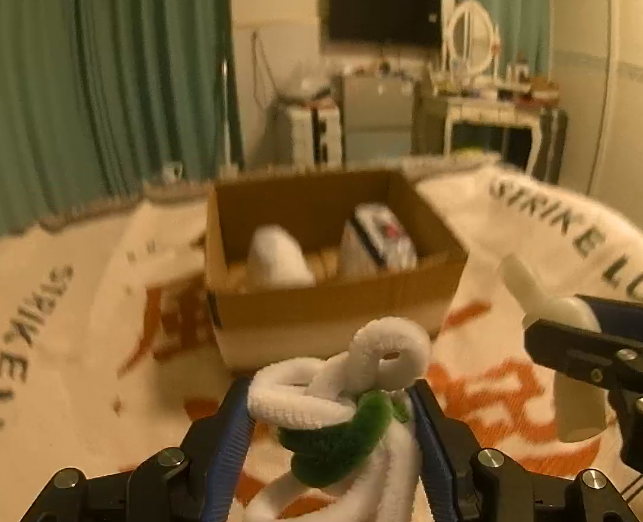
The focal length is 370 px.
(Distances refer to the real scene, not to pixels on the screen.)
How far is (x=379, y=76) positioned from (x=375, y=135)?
0.324 meters

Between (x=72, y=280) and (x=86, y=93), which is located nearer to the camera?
(x=72, y=280)

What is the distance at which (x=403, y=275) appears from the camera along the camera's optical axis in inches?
11.00

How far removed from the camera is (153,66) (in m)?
1.720

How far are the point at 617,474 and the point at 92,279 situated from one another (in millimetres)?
632

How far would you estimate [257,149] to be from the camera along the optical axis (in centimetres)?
210.7

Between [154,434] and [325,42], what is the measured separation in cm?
213.2

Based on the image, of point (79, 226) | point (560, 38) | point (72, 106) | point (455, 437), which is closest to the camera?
point (455, 437)

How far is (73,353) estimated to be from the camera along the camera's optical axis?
32.3 cm

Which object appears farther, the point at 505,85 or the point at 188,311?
the point at 505,85

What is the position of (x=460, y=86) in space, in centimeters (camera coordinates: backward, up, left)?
(-187.6, 104.6, -80.6)

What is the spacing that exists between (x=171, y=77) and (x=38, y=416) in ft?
6.620

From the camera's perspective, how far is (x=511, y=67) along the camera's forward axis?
6.530 ft

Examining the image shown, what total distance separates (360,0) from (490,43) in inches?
35.07

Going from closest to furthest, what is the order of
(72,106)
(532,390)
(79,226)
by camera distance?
(532,390) → (79,226) → (72,106)

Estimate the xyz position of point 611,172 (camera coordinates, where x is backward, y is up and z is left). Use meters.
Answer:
(-1.746, 0.619, -1.834)

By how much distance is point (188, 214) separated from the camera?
0.568 m

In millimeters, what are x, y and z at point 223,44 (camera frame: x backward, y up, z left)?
(-1792, 1259, 558)

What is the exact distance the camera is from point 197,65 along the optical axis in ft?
5.910

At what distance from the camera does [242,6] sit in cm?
167.3

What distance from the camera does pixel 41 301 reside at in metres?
0.381

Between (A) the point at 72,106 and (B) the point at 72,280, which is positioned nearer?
(B) the point at 72,280

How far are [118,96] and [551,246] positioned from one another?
2.193 metres
